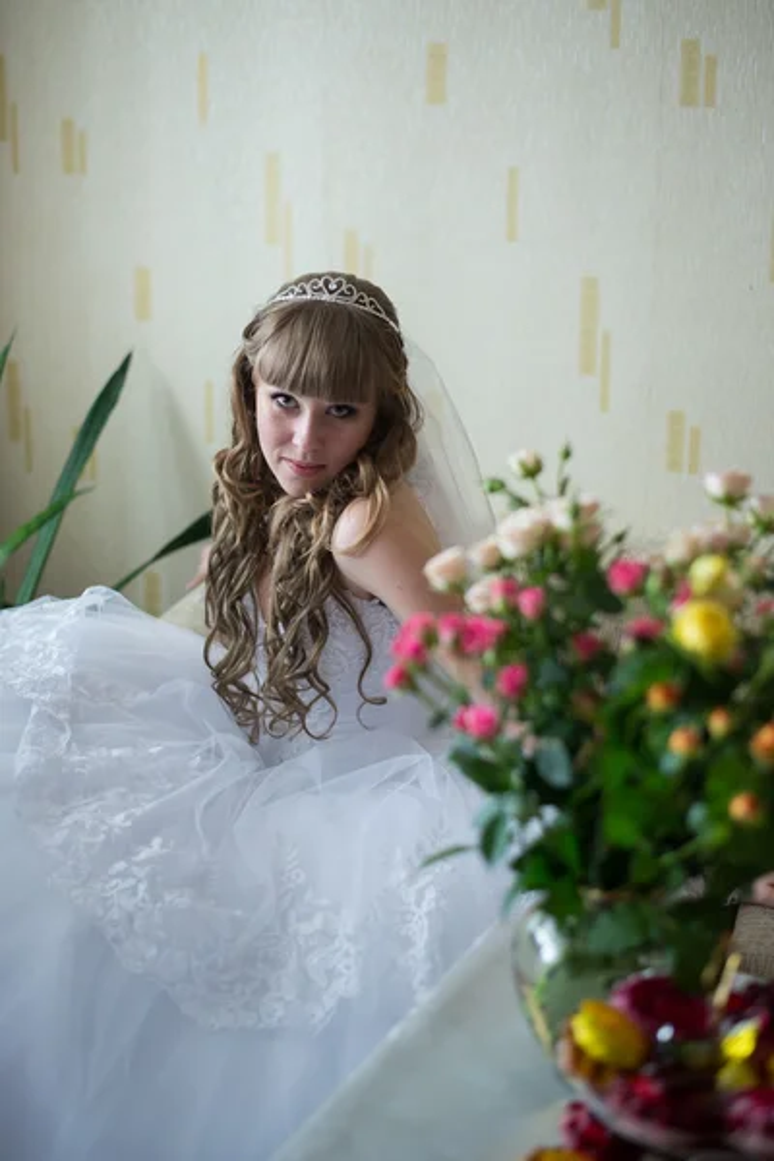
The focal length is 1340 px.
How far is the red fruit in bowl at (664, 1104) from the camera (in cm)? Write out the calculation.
Edge pixels: (607, 1094), (720, 1112)
Physical size ≈ 7.5 cm
Size in pixels = √((720 − 607)² + (1112 − 1094)²) = 114 px
Distance from the camera = focal length × physical size ÷ size in pixels = 1340 × 7.5 ÷ 114 = 88.2 cm
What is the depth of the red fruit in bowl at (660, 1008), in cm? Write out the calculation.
Edge pixels: (620, 983), (707, 1035)
Physical size ≈ 7.0 cm
Size in pixels = √((707 − 620)² + (1035 − 983)²) = 101 px
Distance from the camera = focal length × physical size ÷ size in pixels = 1340 × 7.0 ÷ 101 = 92.9 cm
